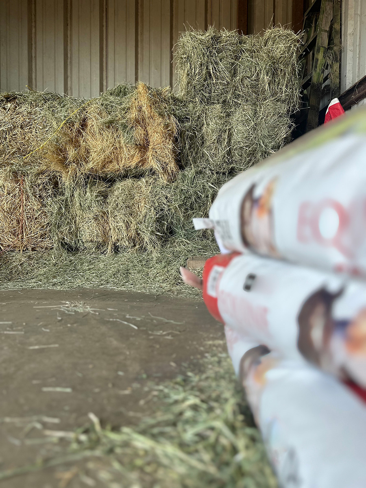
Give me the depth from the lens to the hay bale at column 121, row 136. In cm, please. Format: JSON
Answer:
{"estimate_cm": 290.0}
